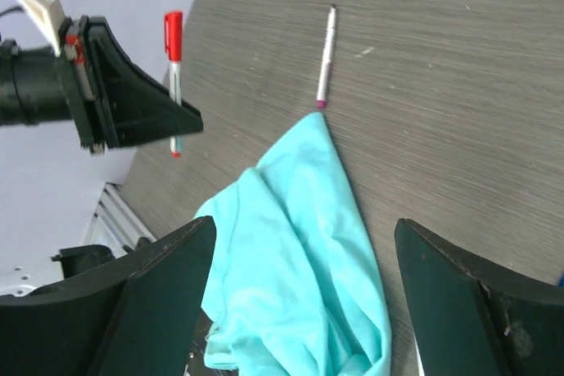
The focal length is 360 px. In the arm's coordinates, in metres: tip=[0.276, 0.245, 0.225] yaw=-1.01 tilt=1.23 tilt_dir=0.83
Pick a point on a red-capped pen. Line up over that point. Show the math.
Red-capped pen: at (174, 16)
Going straight down, the gripper lands at: (448, 254)
Offset right in the image ≈ -0.139 m
Offset up in the image ≈ 0.183 m
Image right, in the arm's axes = (cos(yaw), sin(yaw)) = (cos(-1.01), sin(-1.01)) = (0.532, -0.847)
Image up, in the arm's axes = (-sin(yaw), cos(yaw)) = (0.847, 0.532)
Move = offset right × image right + offset up × image up = -0.139 × (0.532, -0.847) + 0.183 × (0.847, 0.532) = (0.081, 0.215) m
Goal = tip + move = (0.276, 0.245) + (0.081, 0.215) = (0.357, 0.460) m
Distance to move = √(0.081² + 0.215²) = 0.230 m
Lined up before moving (within 0.02 m)? 0.230 ≥ 0.02, so no
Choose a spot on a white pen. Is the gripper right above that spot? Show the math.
White pen: at (327, 59)
Going straight down, the gripper lands at: (448, 254)
Offset right in the image ≈ -0.115 m
Offset up in the image ≈ 0.235 m
Image right, in the arm's axes = (cos(yaw), sin(yaw)) = (cos(-1.01), sin(-1.01)) = (0.532, -0.847)
Image up, in the arm's axes = (-sin(yaw), cos(yaw)) = (0.847, 0.532)
Move = offset right × image right + offset up × image up = -0.115 × (0.532, -0.847) + 0.235 × (0.847, 0.532) = (0.138, 0.222) m
Goal = tip + move = (0.276, 0.245) + (0.138, 0.222) = (0.414, 0.467) m
Distance to move = √(0.138² + 0.222²) = 0.261 m
Lined up (within 0.02 m)? 0.261 ≥ 0.02, so no
